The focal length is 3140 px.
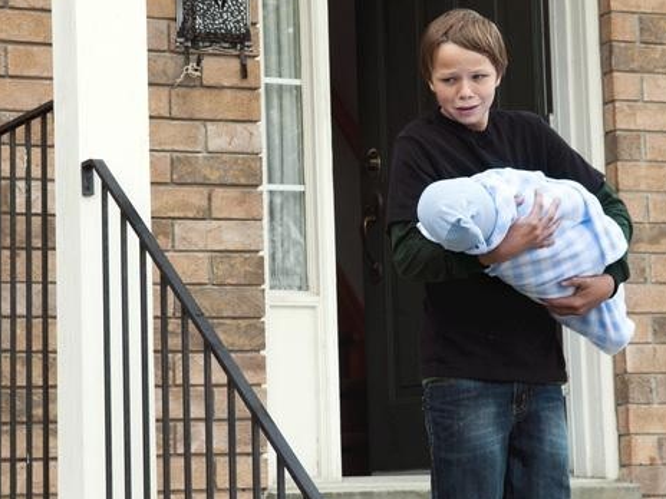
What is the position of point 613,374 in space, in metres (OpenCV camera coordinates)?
(0.94, 0.42, 10.53)

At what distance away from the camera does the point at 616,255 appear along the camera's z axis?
6.28 meters

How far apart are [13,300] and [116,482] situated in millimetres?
1352

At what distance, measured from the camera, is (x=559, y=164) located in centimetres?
653

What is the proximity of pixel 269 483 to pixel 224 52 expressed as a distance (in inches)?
53.6

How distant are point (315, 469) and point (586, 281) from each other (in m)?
4.03

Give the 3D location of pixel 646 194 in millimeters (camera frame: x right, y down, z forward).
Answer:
(1056, -186, 10592)

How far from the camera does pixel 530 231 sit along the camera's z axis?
6.07 meters

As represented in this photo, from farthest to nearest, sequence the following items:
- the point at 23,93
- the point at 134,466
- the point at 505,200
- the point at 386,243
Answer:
1. the point at 386,243
2. the point at 23,93
3. the point at 134,466
4. the point at 505,200

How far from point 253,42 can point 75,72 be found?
101 inches

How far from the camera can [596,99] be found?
10.7m

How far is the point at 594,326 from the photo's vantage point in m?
6.48

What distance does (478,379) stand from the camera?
6.17m

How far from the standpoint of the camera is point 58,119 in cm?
760

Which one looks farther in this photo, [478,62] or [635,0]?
[635,0]

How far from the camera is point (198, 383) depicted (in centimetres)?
936

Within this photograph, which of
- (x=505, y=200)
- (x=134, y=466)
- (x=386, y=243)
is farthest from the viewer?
(x=386, y=243)

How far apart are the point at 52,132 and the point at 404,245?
3.32m

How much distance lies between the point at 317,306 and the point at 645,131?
129 centimetres

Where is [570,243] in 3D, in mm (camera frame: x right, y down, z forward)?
(469, -13, 6210)

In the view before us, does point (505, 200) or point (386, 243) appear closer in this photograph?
point (505, 200)

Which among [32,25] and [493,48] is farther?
[32,25]

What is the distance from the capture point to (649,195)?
10.6m
